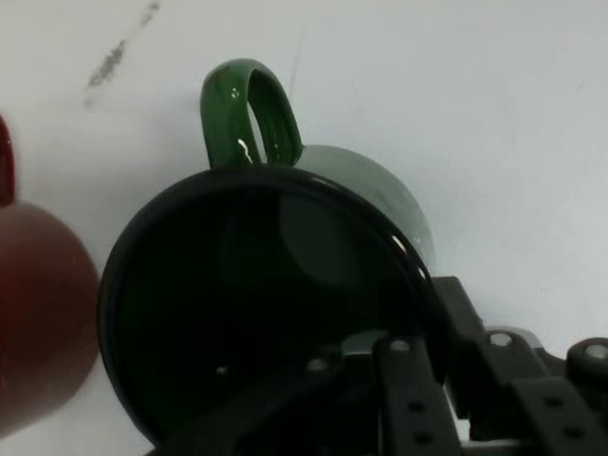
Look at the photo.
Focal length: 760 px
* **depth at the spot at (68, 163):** 294 millimeters
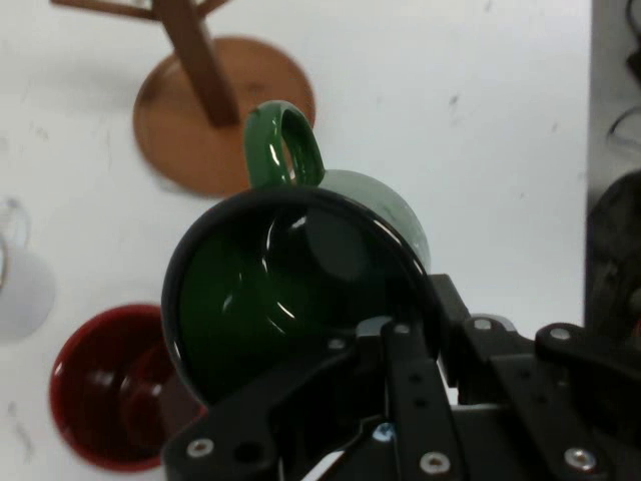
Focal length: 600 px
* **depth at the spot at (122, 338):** 404 millimeters
